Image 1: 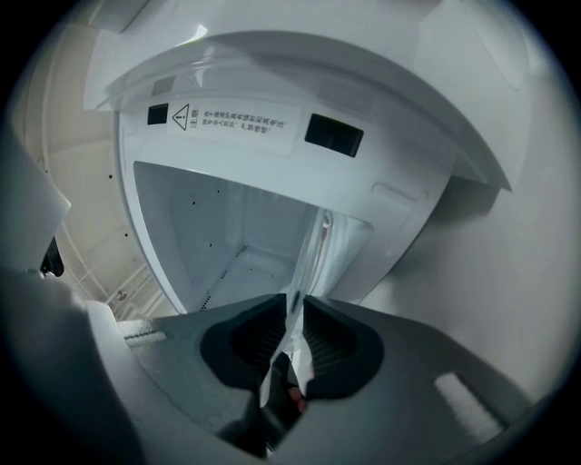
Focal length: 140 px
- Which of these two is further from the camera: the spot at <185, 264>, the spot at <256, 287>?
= spot at <256, 287>
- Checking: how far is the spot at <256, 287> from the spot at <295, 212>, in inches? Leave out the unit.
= 8.2
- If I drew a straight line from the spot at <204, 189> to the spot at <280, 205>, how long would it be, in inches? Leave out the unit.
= 7.2
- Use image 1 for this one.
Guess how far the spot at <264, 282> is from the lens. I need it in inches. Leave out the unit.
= 13.1
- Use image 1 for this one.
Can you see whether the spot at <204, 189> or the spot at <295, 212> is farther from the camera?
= spot at <295, 212>
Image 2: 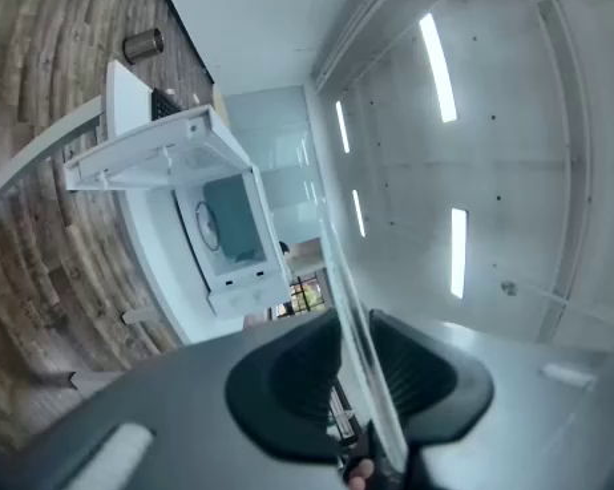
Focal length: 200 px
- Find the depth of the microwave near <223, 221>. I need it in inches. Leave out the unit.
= 30.7
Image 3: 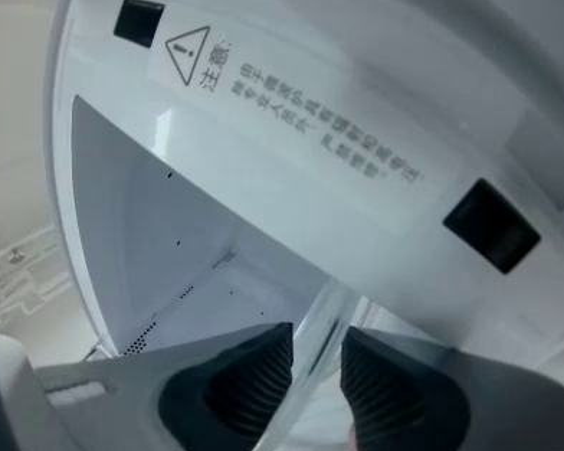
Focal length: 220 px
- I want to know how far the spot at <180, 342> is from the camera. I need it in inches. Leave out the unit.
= 10.0
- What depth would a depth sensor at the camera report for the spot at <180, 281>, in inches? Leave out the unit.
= 11.6
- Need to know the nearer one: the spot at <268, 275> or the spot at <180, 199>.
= spot at <180, 199>
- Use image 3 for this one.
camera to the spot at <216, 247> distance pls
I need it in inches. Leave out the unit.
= 14.0
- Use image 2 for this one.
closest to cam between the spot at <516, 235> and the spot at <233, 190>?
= spot at <233, 190>
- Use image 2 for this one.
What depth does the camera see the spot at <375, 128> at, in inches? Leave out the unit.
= 152.0
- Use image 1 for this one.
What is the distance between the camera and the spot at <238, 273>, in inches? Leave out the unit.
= 12.6
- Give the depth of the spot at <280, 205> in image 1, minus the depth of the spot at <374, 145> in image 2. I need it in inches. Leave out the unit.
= -151.4
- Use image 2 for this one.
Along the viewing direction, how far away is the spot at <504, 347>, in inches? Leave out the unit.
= 80.3
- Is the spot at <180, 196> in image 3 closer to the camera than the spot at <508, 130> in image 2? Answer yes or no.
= Yes
